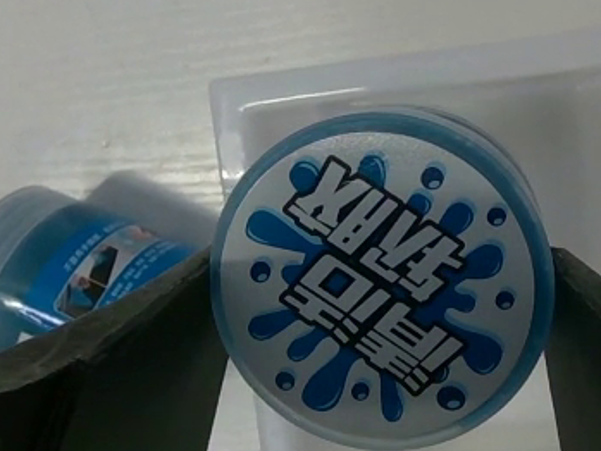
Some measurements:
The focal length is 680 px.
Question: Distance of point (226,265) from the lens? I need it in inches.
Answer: ~5.1 in

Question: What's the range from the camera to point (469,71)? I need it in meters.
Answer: ~0.175 m

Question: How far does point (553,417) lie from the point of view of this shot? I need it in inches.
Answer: ~10.0 in

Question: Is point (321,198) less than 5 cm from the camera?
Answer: no

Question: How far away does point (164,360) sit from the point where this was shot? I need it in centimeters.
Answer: ~10.9 cm

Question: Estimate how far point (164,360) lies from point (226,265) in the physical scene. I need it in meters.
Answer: ~0.024 m

